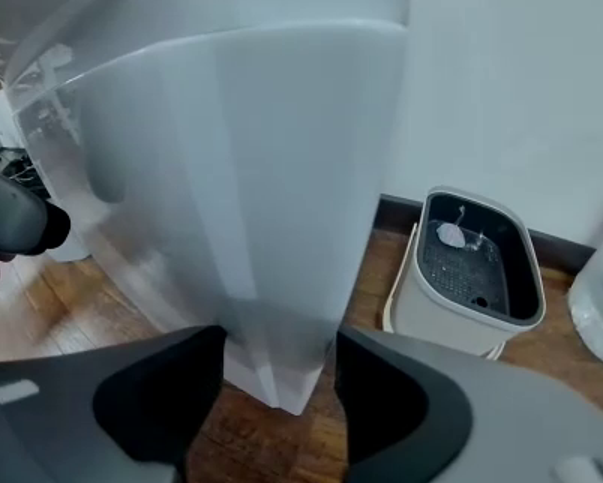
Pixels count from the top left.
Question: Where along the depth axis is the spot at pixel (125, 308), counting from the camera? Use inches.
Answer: 14.6 inches or so.

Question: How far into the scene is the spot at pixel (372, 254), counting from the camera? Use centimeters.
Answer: Roughly 46.8 centimeters from the viewpoint.

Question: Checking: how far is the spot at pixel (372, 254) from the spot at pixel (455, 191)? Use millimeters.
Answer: Looks like 201 millimeters.

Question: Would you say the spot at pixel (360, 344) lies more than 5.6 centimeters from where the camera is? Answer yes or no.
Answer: yes

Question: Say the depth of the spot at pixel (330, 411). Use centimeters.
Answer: Depth: 27.8 centimeters.

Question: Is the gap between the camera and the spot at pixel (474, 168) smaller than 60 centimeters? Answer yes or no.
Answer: yes

